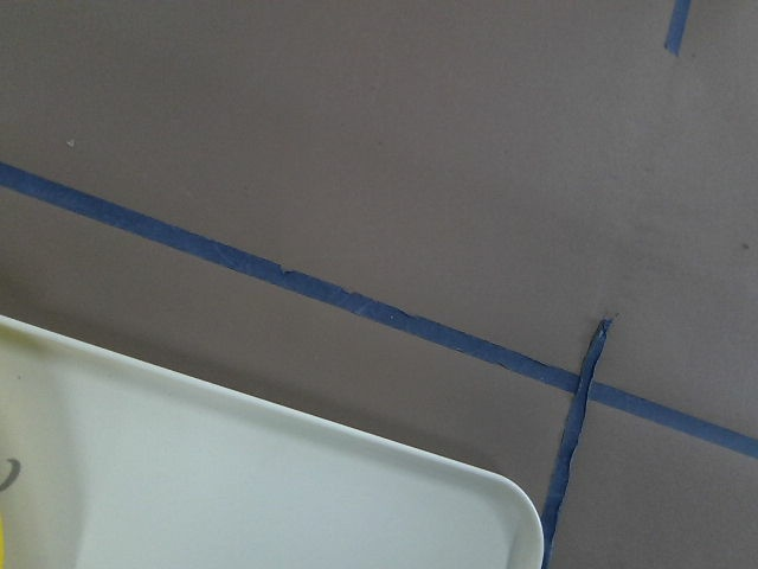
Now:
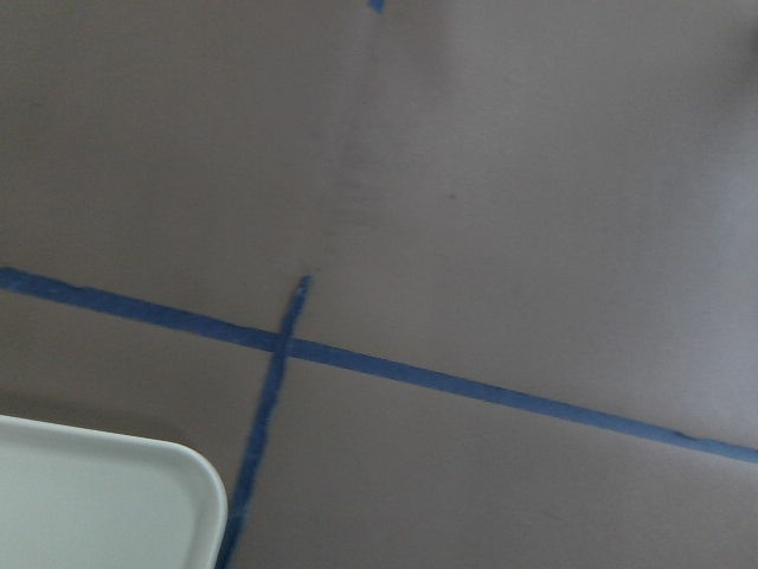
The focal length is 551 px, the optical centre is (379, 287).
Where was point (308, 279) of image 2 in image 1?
[607, 322]
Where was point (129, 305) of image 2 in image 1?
[453, 336]
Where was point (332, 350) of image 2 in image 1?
[628, 396]
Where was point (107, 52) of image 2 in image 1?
[440, 99]
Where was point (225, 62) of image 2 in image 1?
[538, 108]
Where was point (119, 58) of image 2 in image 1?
[449, 105]
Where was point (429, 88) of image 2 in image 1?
[723, 134]
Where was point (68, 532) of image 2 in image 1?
[398, 548]
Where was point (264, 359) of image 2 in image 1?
[567, 400]
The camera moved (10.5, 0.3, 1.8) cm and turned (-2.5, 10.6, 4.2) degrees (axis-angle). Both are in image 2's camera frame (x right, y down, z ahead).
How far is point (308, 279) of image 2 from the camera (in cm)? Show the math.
Match in image 1: (607, 322)
Lens distortion: small
Without the rotation = (607, 322) rotated by (2.5, -10.6, -4.2) degrees = (496, 284)
Parallax in x = 496 - 308 = 188 px
Pixels from centre = 496 - 379 = 117 px
Depth = (focal length · move right - pixels from centre · move ahead) / parallax = (551 · 10.5 - 117 · 1.8) / 188 = (5785.5 - 210.6) / 188 = 5574.9 / 188 = 29.7 cm
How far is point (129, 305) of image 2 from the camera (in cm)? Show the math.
Match in image 1: (453, 336)
Lens distortion: small
Without the rotation = (453, 336) rotated by (2.5, -10.6, -4.2) degrees = (353, 310)
Parallax in x = 353 - 129 = 224 px
Pixels from centre = 353 - 379 = -26 px
Depth = (focal length · move right - pixels from centre · move ahead) / parallax = (551 · 10.5 - (-26) · 1.8) / 224 = (5785.5 - (-46.8)) / 224 = 5832.3 / 224 = 26.0 cm
